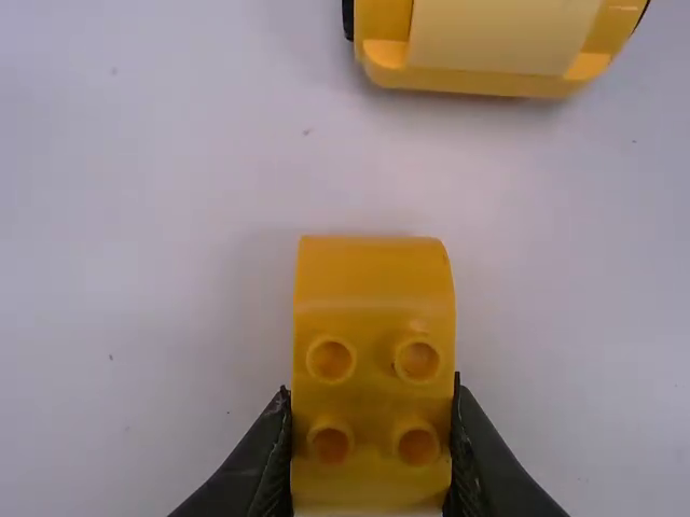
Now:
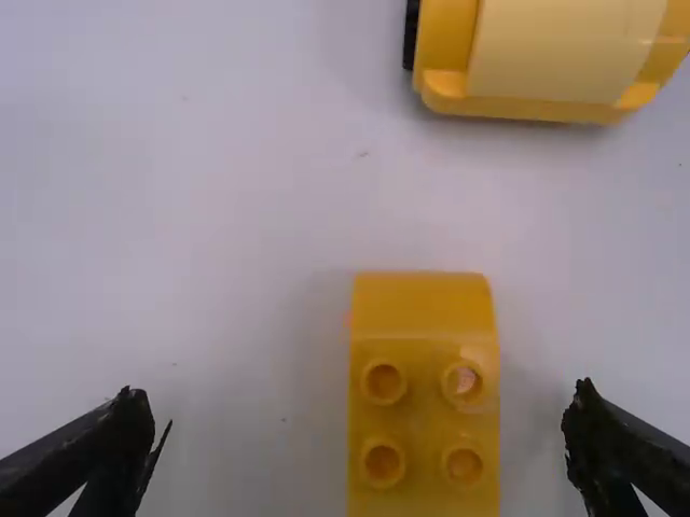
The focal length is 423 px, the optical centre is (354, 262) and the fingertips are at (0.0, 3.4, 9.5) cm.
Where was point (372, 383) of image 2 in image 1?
[318, 361]
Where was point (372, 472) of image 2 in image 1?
[319, 457]
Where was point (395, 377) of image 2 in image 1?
[343, 355]
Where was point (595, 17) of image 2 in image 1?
out of view
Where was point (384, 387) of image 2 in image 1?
[331, 365]
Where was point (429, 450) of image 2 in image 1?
[380, 432]
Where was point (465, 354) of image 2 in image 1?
[419, 329]
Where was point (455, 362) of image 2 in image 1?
[409, 337]
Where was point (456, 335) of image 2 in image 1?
[410, 307]
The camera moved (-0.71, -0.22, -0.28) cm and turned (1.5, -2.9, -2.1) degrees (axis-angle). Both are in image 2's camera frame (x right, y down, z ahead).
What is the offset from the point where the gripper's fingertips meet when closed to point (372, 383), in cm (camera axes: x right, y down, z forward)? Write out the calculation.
In image 1: (318, 361)
Lens distortion: small
Without the rotation = (318, 361) rotated by (-1.5, 2.9, 2.1) degrees = (336, 371)
Shift in x = 336 - 372 = -36 px
Pixels from centre = 336 - 354 = -18 px
Depth = (focal length * move right - pixels from centre * move ahead) / shift = (423 * (-0.71) - (-18) * (-0.28)) / (-36) = (-300.33 - 5.04) / (-36) = -305.37 / (-36) = 8.5 cm
Right of the camera = (x - centre x) * depth / focal length = (372 - 354) * 8.5 / 423 = 0.4 cm
Down from the camera = (y - centre y) * depth / focal length = (383 - 262) * 8.5 / 423 = 2.4 cm
Offset = (right, down, depth) - fingertips = (0.4, 2.4, 8.5) - (0.0, 3.4, 9.5) = (0.4, -1.0, -1.0) cm
Would closing now pinch that exact spot? maybe
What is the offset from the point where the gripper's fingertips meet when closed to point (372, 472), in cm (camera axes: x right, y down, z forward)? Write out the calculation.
In image 1: (319, 457)
Lens distortion: small
Without the rotation = (319, 457) rotated by (-1.5, 2.9, 2.1) degrees = (333, 469)
Shift in x = 333 - 372 = -39 px
Pixels from centre = 333 - 354 = -21 px
Depth = (focal length * move right - pixels from centre * move ahead) / shift = (423 * (-0.71) - (-21) * (-0.28)) / (-39) = (-300.33 - 5.88) / (-39) = -306.21 / (-39) = 7.9 cm
Right of the camera = (x - centre x) * depth / focal length = (372 - 354) * 7.9 / 423 = 0.3 cm
Down from the camera = (y - centre y) * depth / focal length = (472 - 262) * 7.9 / 423 = 3.9 cm
Offset = (right, down, depth) - fingertips = (0.3, 3.9, 7.9) - (0.0, 3.4, 9.5) = (0.3, 0.5, -1.6) cm
Would closing now pinch that exact spot? yes
